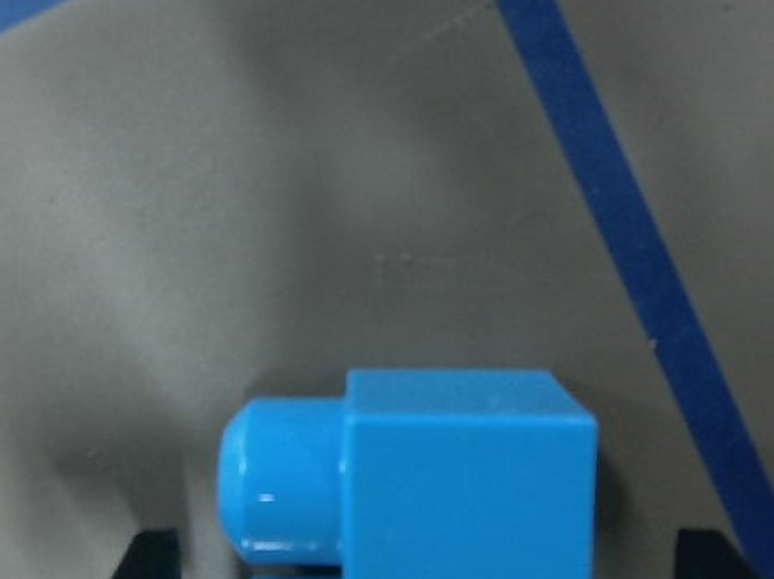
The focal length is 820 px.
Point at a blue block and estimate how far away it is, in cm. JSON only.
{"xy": [438, 482], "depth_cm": 12.2}
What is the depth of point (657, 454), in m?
0.16
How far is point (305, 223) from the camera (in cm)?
15.4
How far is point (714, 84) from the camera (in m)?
0.15
